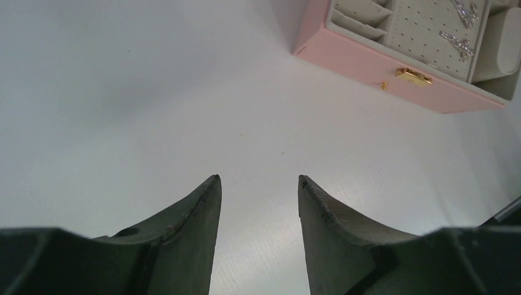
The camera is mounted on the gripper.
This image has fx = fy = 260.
Q: does the gripper need to shift left to line up with the pink box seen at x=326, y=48
(yes/no)
A: no
Q: Along the gripper's pointing direction, would the pink box lie beyond a 25 cm advance? (yes/no)
A: no
